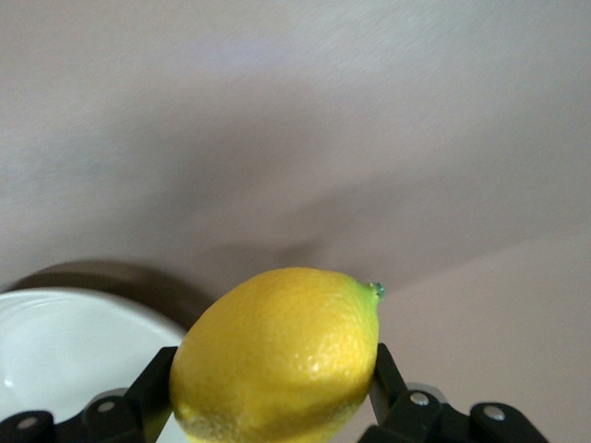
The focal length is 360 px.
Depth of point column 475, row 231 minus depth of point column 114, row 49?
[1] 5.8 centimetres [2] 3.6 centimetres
[2] 3.6 centimetres
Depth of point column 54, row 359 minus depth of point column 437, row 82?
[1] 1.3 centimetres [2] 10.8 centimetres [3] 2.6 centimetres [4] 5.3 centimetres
[4] 5.3 centimetres
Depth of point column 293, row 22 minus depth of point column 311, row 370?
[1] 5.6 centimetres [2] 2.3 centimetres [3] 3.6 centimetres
[1] 5.6 centimetres
